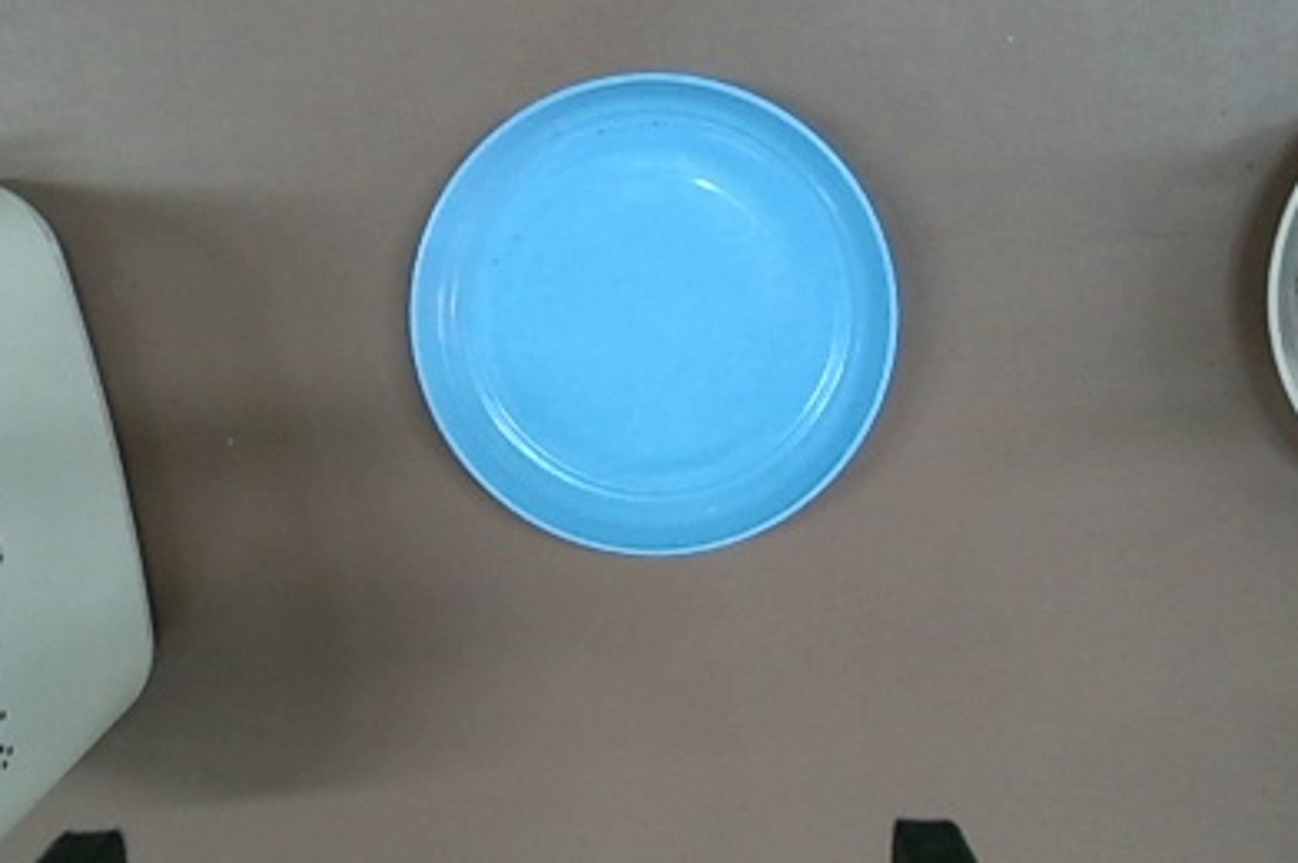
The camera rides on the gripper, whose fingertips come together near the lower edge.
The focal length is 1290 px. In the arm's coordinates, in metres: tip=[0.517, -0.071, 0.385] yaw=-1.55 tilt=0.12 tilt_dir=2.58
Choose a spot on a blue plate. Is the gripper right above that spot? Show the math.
Blue plate: pixel (652, 316)
Spot straight below the gripper: (637, 340)
Offset right in the image ≈ 0.006 m
Offset up in the image ≈ 0.010 m
Image right, in the arm's axes = (cos(yaw), sin(yaw)) = (cos(-1.55), sin(-1.55)) = (0.021, -1.000)
Image up, in the arm's axes = (-sin(yaw), cos(yaw)) = (1.000, 0.021)
Move = offset right * image right + offset up * image up = 0.006 * (0.021, -1.000) + 0.010 * (1.000, 0.021) = (0.010, -0.006) m
Goal = tip + move = (0.517, -0.071) + (0.010, -0.006) = (0.527, -0.077) m
Length of the move = sqrt(0.010^2 + (-0.006)^2) = 0.012 m
Lined up (within 0.02 m)? 0.012 < 0.02, so yes
